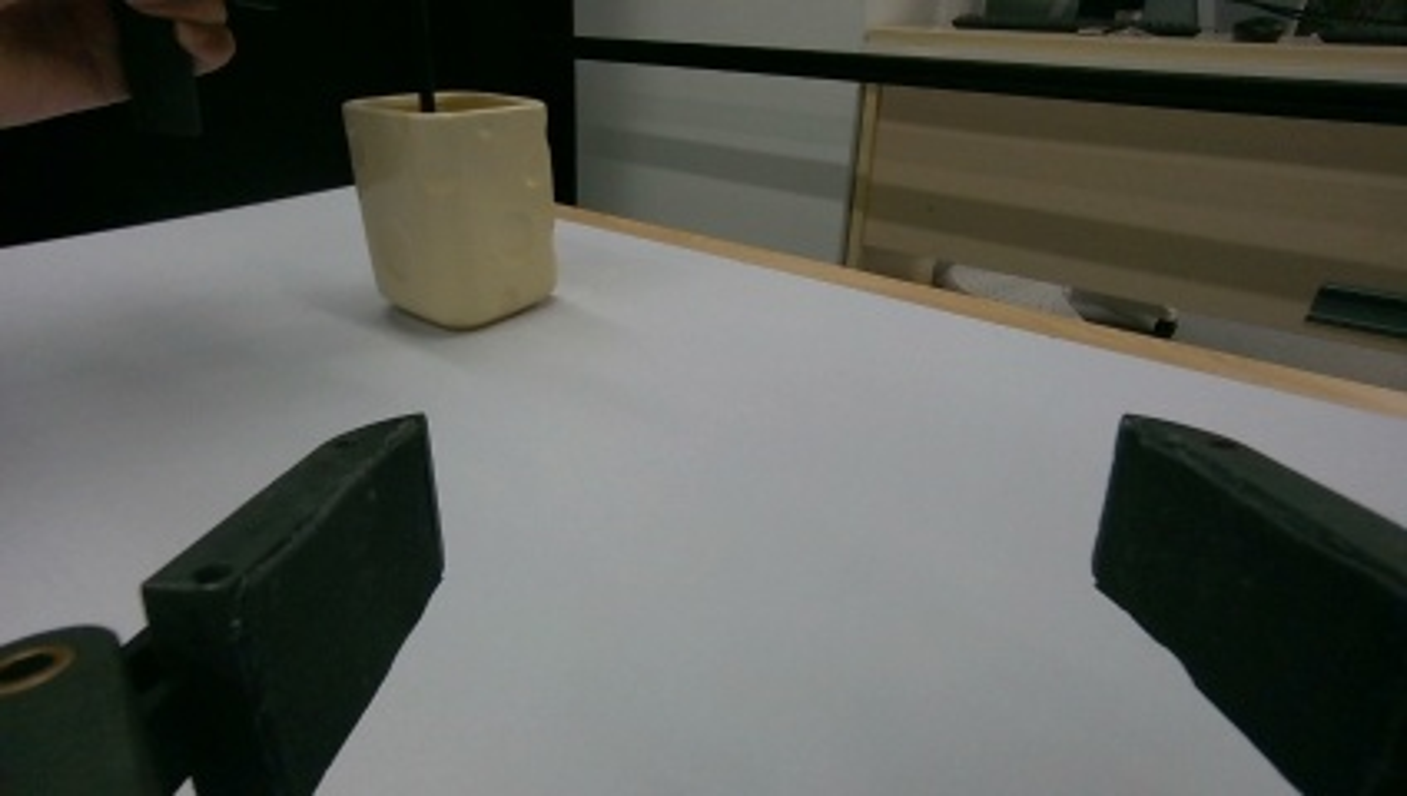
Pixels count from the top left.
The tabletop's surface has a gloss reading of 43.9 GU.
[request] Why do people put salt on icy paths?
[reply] Salt lowers the freezing point of water, which helps the ice melt.
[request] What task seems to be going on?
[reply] Something thin and black seems to be being put into or taken out of a container on the table, though it's not clear which.
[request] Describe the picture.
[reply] Two dark gripper jaws frame a white tabletop with a cream, squarish container holding a thin black object, with part of a hand at the upper left and wooden furniture behind.
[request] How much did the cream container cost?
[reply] The photo doesn't show its price, so I can't tell.
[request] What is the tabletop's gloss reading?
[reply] 43.9 GU
[request] Quick one: is the cup at pixel 452,200 under 17 centimetres wide? Answer yes or no.
[reply] yes
